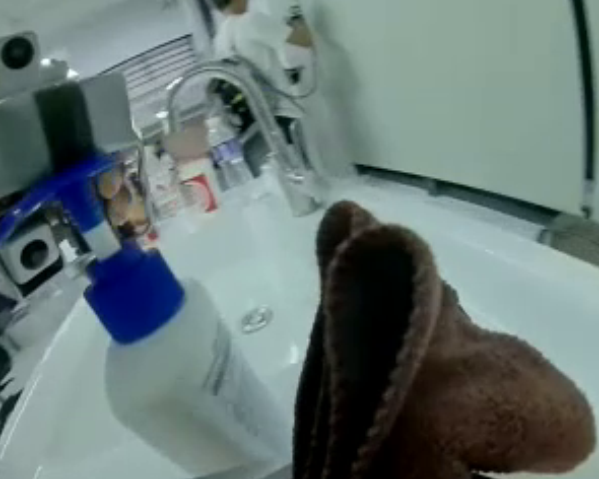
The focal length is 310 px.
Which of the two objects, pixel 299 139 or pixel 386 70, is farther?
pixel 386 70

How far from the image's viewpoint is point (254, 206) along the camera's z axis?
73.7cm

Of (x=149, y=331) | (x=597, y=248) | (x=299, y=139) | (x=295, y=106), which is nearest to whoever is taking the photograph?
(x=149, y=331)

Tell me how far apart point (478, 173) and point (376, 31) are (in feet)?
2.61

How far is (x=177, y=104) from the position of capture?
16.95 inches

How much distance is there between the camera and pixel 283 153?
47.2 centimetres

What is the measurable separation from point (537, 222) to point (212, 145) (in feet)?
3.41

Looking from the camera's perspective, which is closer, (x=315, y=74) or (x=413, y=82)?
(x=413, y=82)

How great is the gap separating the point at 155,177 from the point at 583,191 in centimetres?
113.3

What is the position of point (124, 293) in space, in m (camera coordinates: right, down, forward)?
(-0.057, 0.015, 0.095)

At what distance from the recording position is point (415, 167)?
4.623 feet

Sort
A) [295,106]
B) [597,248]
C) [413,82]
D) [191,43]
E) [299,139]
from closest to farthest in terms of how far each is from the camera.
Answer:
[299,139]
[597,248]
[413,82]
[295,106]
[191,43]

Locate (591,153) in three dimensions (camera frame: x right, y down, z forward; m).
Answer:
(0.728, -0.267, 0.584)

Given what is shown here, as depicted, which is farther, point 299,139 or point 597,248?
point 597,248

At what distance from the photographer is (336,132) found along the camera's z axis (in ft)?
6.82

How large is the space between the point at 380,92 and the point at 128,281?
5.180 feet

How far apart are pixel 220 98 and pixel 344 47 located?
0.70 m

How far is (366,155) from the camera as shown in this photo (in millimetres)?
1825

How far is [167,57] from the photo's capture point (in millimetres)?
6967

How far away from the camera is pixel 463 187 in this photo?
3.908 ft

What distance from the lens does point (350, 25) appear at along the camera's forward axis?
142.5 cm

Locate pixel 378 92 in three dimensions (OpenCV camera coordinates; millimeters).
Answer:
(362, -730, 1444)

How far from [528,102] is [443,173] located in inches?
20.45
